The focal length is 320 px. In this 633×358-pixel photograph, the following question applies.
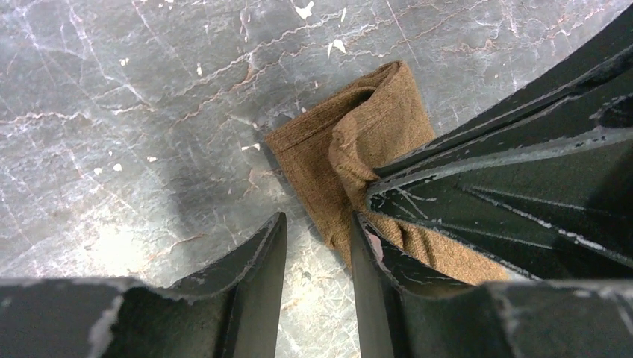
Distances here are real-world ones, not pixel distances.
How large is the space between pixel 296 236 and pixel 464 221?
0.283ft

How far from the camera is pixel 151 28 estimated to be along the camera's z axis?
0.460 ft

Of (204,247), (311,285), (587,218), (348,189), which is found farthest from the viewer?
(311,285)

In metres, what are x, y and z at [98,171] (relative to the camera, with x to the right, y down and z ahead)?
(-0.094, -0.003, 0.134)

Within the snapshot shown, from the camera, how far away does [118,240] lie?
0.451ft

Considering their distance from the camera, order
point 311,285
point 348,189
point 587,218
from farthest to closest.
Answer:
point 311,285 → point 348,189 → point 587,218

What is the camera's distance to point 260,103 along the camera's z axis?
16.0 cm

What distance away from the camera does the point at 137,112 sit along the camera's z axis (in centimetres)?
13.9

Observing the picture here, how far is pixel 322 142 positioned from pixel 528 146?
89mm

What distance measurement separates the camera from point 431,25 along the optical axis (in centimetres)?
20.1

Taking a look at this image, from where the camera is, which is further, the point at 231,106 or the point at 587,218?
the point at 231,106

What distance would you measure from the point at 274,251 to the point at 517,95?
0.089 m

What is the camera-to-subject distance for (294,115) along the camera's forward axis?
16.7 centimetres

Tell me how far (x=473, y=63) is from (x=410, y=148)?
103 mm

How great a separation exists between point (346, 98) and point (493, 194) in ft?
0.255

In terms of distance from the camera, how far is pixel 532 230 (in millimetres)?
102

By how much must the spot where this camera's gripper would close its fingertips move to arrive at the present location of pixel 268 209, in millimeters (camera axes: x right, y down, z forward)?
(-25, -4, 14)

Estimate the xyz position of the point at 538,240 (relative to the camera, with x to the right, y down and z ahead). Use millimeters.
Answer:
(70, 20, 104)

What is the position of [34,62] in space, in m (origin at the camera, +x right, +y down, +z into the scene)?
(-0.112, -0.046, 0.125)

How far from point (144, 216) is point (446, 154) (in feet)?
0.413

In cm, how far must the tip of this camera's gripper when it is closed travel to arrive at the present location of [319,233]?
1.6

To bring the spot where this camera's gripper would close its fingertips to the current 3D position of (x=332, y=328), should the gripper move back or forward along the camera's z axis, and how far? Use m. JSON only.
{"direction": "forward", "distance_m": 0.030}

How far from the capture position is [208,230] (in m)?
0.152

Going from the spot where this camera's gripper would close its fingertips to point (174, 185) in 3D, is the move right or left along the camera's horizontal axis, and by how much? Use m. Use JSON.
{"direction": "left", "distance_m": 0.065}

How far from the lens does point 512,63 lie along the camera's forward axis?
231mm

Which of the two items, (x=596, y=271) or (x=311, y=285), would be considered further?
(x=311, y=285)
